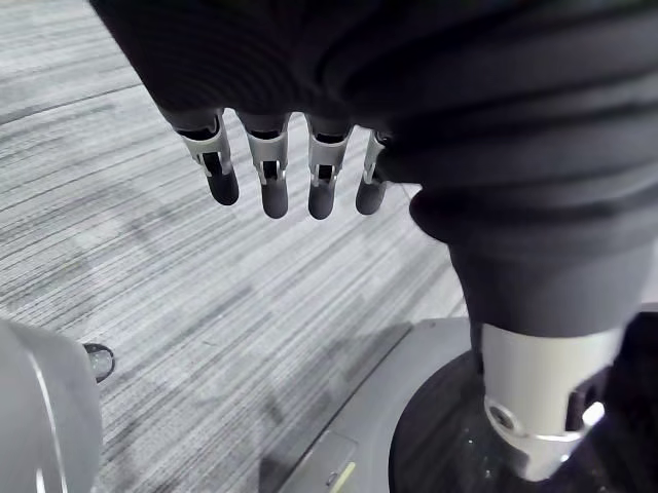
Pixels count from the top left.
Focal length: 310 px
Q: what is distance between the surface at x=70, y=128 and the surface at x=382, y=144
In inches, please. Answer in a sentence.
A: In the real scene, the surface at x=70, y=128 and the surface at x=382, y=144 are separated by 24.5 inches, point to point.
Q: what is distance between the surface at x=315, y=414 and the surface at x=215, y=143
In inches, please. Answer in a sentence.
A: In the real scene, the surface at x=315, y=414 and the surface at x=215, y=143 are separated by 24.0 inches, point to point.
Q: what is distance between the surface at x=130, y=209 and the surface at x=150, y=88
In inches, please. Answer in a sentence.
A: In the real scene, the surface at x=130, y=209 and the surface at x=150, y=88 are separated by 20.9 inches, point to point.
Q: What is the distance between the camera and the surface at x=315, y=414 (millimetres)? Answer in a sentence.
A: From the viewpoint of this photo, the surface at x=315, y=414 is 618 millimetres away.
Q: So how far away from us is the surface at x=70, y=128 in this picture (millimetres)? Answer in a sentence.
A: The range from the camera to the surface at x=70, y=128 is 493 millimetres.
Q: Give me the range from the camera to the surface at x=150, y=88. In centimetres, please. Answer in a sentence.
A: The distance from the camera to the surface at x=150, y=88 is 8.0 centimetres.
